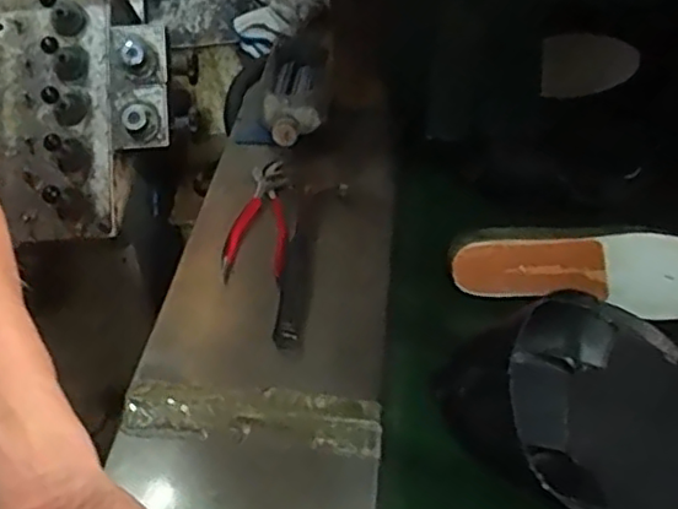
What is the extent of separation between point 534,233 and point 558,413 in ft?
0.604

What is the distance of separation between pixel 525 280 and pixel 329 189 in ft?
0.770

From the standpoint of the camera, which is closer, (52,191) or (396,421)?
(396,421)

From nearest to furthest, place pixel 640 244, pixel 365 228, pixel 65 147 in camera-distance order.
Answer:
1. pixel 640 244
2. pixel 365 228
3. pixel 65 147

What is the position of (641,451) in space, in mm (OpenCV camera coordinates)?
(239, 157, 627)

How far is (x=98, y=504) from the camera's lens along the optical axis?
0.337 meters

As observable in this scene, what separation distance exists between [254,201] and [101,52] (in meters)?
0.318

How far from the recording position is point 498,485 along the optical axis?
620 mm

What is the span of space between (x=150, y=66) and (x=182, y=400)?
1.591 feet

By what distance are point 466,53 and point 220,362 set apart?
0.529 metres

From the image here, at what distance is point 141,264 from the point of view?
1.048 metres

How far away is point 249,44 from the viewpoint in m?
1.103

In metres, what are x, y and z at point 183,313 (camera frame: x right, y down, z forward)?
(-0.159, 0.059, 0.735)

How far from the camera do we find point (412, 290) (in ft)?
2.733

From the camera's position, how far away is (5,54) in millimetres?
934

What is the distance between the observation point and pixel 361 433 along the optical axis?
0.622 metres

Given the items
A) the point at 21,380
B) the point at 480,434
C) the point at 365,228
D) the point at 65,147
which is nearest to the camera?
the point at 21,380

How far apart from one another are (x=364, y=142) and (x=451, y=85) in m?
0.124

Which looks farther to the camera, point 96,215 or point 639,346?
point 96,215

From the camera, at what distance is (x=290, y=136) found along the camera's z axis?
2.904 feet

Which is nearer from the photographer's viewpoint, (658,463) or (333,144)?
(658,463)

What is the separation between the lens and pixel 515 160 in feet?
2.892

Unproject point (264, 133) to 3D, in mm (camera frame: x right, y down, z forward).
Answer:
(-100, -161, 952)
